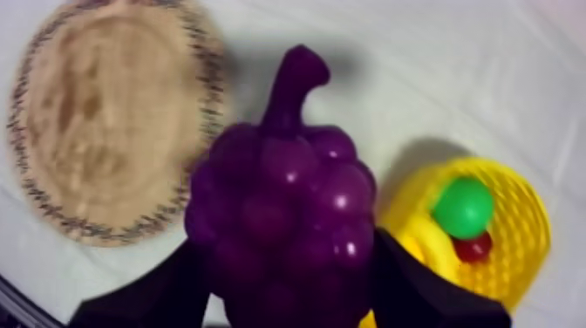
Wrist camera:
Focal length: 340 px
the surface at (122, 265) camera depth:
33 cm
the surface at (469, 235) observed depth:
31 cm
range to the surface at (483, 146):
36 cm
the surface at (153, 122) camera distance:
33 cm
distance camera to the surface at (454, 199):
31 cm
